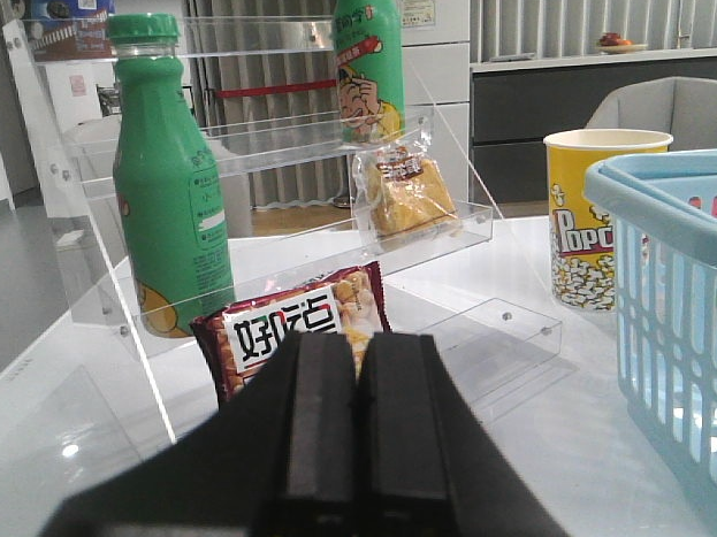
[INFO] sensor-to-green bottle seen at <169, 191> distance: 0.348 m
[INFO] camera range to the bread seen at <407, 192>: 0.504 m
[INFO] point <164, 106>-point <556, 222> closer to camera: Point <164, 106>
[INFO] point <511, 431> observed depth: 0.429 m
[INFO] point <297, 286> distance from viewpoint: 0.390 m
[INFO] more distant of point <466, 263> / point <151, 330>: Point <466, 263>
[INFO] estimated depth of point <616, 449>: 0.402 m
